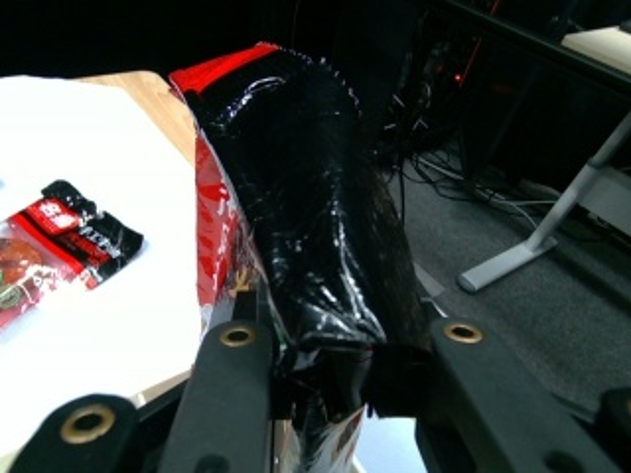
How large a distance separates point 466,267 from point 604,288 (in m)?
0.501

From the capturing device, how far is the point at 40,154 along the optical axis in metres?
0.434

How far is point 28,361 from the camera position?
11.02 inches

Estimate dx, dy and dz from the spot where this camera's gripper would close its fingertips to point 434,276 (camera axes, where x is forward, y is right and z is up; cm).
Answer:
(129.7, 38.0, -12.4)

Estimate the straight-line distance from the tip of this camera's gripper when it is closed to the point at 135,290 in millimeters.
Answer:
274

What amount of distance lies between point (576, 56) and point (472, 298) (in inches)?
30.40

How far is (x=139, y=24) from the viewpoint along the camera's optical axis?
1180 mm

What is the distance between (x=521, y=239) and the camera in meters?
1.646

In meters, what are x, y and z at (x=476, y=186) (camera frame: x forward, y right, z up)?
(1.683, 0.613, 0.193)

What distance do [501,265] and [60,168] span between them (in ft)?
4.523

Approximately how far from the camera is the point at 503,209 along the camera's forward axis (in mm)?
1767

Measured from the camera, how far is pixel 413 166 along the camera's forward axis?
1.876m

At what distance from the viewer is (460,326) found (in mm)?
79

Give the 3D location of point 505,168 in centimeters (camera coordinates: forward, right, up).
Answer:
(193.0, 83.1, 29.9)

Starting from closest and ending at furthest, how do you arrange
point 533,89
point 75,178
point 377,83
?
1. point 75,178
2. point 533,89
3. point 377,83

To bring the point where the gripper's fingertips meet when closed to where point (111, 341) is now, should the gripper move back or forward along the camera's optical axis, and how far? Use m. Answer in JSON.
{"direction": "forward", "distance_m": 0.192}

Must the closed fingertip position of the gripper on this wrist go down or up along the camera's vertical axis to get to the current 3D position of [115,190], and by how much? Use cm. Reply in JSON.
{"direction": "up", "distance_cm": 5.3}

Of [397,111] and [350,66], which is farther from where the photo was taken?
[397,111]

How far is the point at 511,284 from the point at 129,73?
1.309 meters

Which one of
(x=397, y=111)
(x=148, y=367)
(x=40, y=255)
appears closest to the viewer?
(x=148, y=367)

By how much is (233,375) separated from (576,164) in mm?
2009

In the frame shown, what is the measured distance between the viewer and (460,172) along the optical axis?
1911 mm

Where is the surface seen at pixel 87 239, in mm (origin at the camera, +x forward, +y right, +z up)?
(356, -196, -3)

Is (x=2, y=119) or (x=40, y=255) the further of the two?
(x=2, y=119)

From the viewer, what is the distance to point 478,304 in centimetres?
136.2

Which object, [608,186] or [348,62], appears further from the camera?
[348,62]

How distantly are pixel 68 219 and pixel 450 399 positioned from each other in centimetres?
38.8
